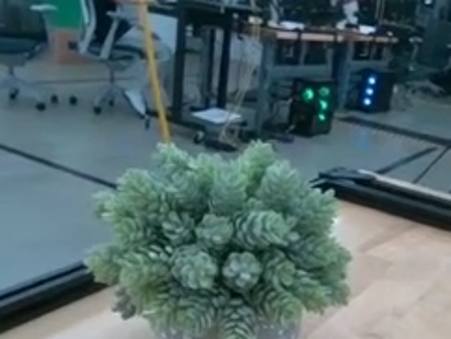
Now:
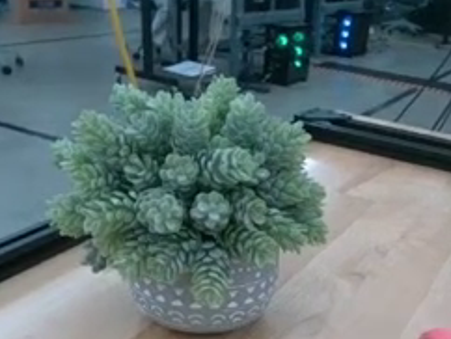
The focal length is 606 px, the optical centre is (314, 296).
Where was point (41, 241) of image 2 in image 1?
[72, 283]
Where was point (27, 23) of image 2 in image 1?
[64, 63]
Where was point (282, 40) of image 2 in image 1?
[308, 93]
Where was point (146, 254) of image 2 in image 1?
[176, 307]
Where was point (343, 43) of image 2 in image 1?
[367, 100]
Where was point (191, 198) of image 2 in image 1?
[223, 256]
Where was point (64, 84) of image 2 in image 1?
[95, 123]
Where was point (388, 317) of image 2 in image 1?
out of view
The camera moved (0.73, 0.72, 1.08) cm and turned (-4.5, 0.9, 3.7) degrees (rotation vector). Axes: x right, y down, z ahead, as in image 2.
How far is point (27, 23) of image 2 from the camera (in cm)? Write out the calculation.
Match in image 1: (64, 63)
Lens distortion: small
Corrected for the turn = (64, 63) rotated by (4.5, -0.9, -3.7) degrees = (27, 23)
Disparity in x = 27 − 27 = 0 px, too small to triangulate
Estimated depth ≈ 451.0 cm
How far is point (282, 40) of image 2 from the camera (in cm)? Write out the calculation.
Match in image 1: (308, 93)
Lens distortion: small
Corrected for the turn = (308, 93) rotated by (4.5, -0.9, -3.7) degrees = (283, 40)
Disparity in x = 283 − 282 = 1 px, too small to triangulate
Estimated depth ≈ 386.3 cm
